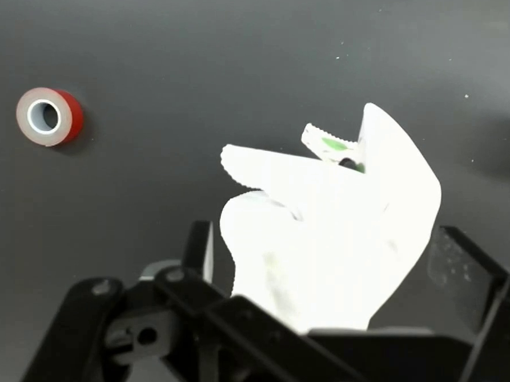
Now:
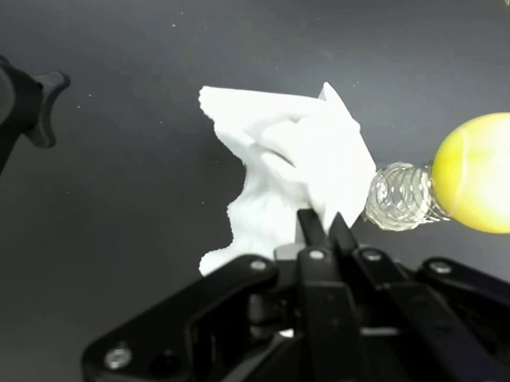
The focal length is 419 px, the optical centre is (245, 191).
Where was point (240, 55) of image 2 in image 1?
[410, 60]
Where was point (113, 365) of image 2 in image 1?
on the gripper
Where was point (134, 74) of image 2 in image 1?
[315, 116]
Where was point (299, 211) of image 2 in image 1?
moved
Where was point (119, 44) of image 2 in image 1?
[294, 93]
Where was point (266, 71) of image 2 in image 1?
[440, 66]
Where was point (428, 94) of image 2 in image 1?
out of view
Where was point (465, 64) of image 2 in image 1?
out of view
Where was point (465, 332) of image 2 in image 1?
on the gripper
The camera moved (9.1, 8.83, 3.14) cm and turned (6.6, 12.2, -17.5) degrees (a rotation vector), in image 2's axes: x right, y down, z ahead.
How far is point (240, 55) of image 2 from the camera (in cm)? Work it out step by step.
In image 1: (410, 60)
Lens distortion: small
With the camera's turn undone = (410, 60) rotated by (-6.6, -12.2, 17.5) degrees = (334, 155)
Shift in y = 155 - 55 = 100 px
Pixels from centre = 155 - 191 = -36 px
Depth = (focal length * move down - pixels from centre * move ahead) / shift = (419 * 8.83 - (-36) * 3.14) / 100 = (3699.77 - (-113.04)) / 100 = 3812.81 / 100 = 38.1 cm
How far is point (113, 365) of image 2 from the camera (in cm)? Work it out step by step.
In image 1: it moves with the camera, so can't triangulate
Depth by eye: about 8.3 cm
